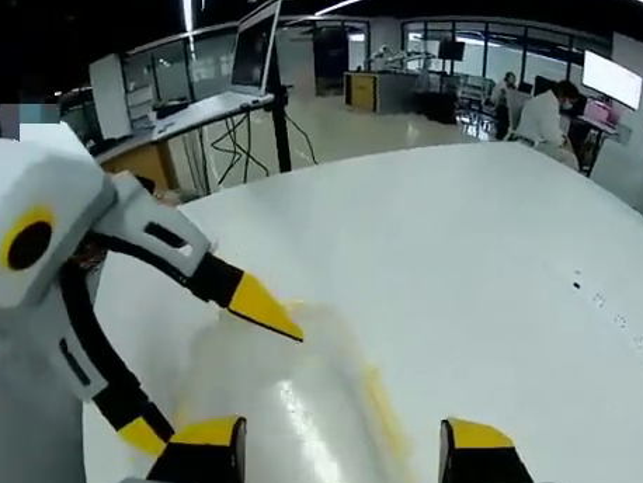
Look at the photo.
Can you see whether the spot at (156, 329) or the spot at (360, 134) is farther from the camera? The spot at (360, 134)
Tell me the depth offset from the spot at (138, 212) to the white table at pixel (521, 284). Approx. 166 mm
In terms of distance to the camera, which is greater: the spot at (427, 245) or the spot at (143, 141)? The spot at (143, 141)
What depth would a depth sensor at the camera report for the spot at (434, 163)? Approx. 603 mm
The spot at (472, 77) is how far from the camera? Approx. 4239 mm
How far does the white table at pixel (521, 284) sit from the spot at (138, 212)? Approx. 369 mm
